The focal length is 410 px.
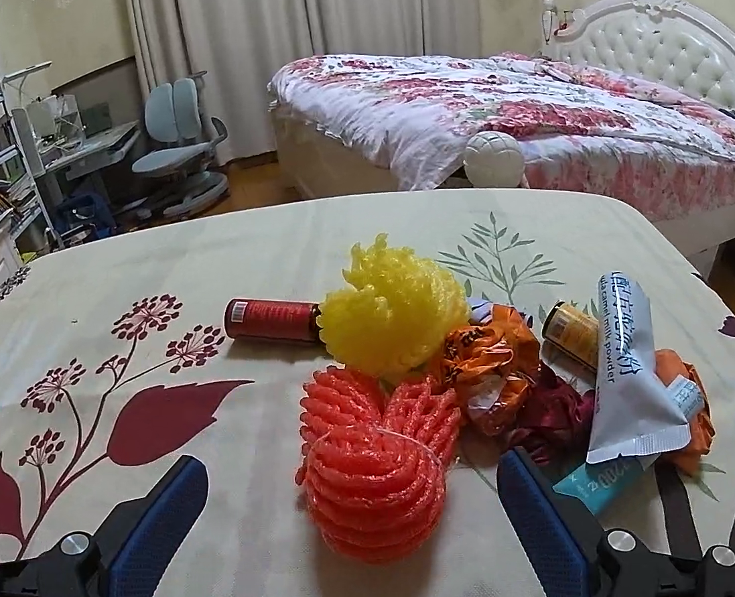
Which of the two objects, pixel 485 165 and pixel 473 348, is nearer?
pixel 473 348

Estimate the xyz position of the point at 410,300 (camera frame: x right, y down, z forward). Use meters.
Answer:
(0.015, 0.001, 0.147)

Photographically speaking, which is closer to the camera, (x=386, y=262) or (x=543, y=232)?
(x=386, y=262)

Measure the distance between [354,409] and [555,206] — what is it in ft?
1.04

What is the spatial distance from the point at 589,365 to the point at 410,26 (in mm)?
3127

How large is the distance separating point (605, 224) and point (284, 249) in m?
0.29

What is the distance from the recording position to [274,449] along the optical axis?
0.560 feet

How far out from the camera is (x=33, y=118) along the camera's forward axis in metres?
1.41

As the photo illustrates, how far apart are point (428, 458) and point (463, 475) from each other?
0.150 ft

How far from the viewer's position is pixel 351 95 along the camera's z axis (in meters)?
1.04

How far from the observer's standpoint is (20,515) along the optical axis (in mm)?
135

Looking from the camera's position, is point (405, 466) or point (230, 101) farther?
point (230, 101)

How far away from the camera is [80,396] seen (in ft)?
0.67

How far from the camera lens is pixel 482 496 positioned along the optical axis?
0.473 feet

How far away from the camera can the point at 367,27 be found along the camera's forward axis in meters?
2.46

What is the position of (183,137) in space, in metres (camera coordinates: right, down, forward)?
(-1.071, -0.987, 2.145)

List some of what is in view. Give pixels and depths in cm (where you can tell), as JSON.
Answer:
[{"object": "red bottle", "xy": [268, 319], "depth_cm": 21.6}, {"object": "small yellow can", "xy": [569, 329], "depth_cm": 19.3}, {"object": "yellow foam net", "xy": [391, 313]}, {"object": "silver milk powder pouch", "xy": [629, 379], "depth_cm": 13.5}, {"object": "orange foam net", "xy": [374, 467]}, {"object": "floral cover", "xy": [512, 112], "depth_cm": 68.1}]

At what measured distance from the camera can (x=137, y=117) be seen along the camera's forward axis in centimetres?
226.4
